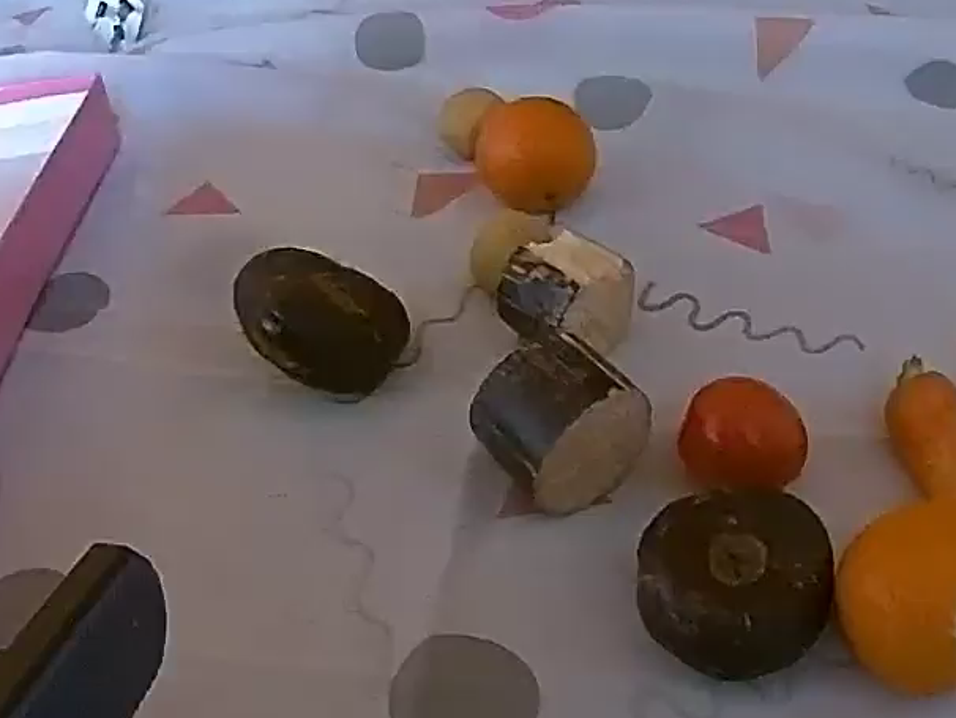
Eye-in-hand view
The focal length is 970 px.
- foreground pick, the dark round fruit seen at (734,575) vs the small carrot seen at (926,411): dark round fruit
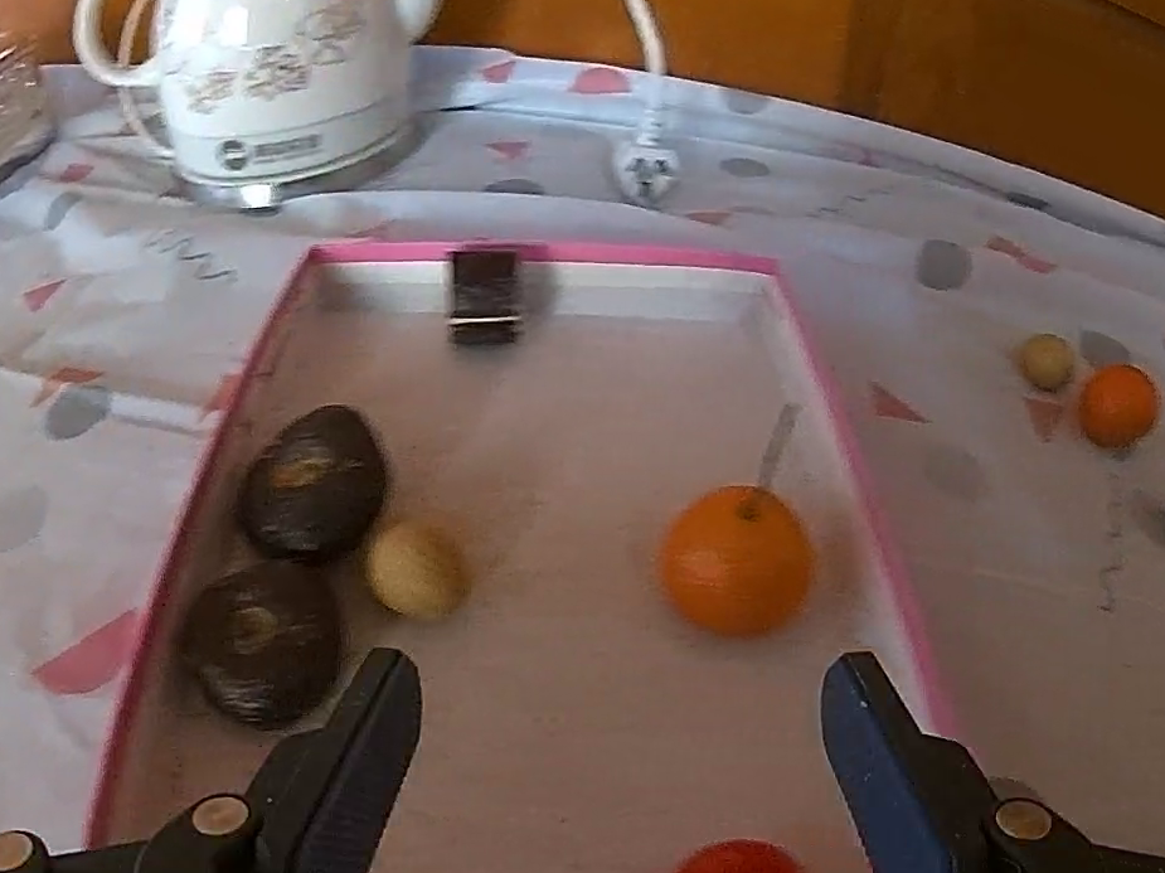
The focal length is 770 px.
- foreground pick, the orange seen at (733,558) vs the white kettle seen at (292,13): orange
